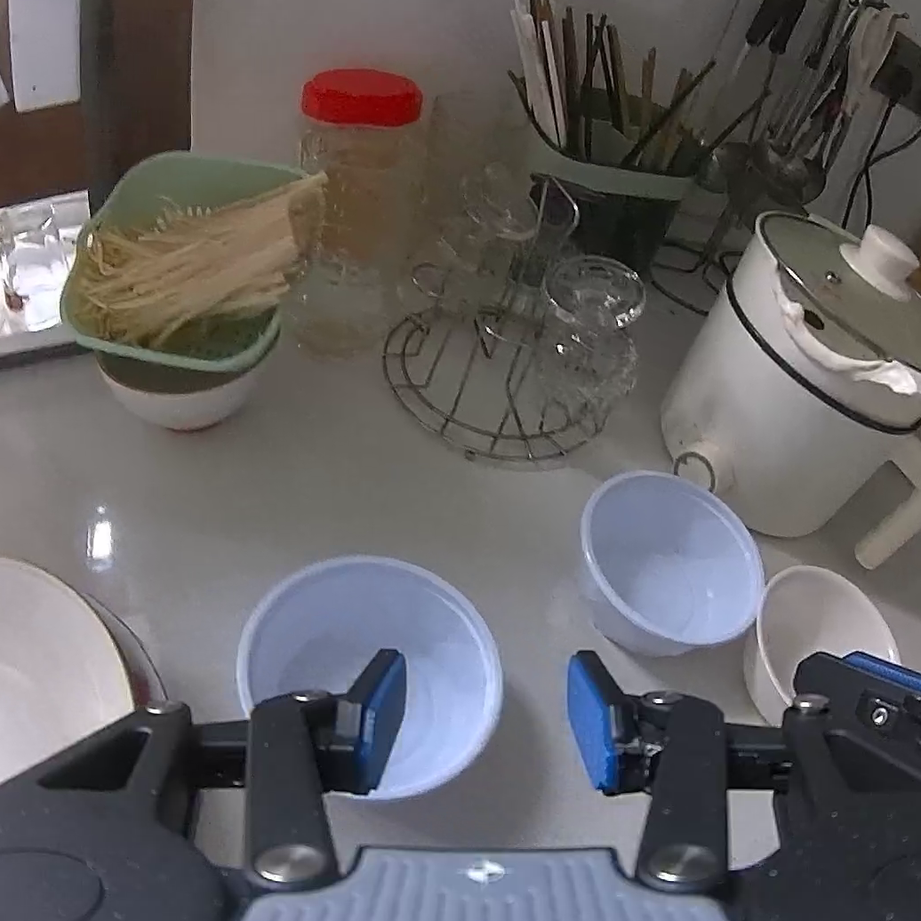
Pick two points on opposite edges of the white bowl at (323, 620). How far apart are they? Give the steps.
Physical size: about 12.1 cm
Opposite edges: (269, 594), (484, 744)
Size in the image = sqrt((484 - 269)^2 + (744 - 594)^2) = 262 px
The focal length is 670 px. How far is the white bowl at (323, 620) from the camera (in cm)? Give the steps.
Depth = focal length * physical size / size in the image = 670 * 12.1 / 262 = 30.9 cm
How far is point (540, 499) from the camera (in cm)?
44.1
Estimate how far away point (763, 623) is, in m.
0.392
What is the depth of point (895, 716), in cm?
15.5
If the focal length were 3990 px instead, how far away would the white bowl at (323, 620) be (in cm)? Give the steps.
Depth = focal length * physical size / size in the image = 3990 * 12.1 / 262 = 184.3 cm
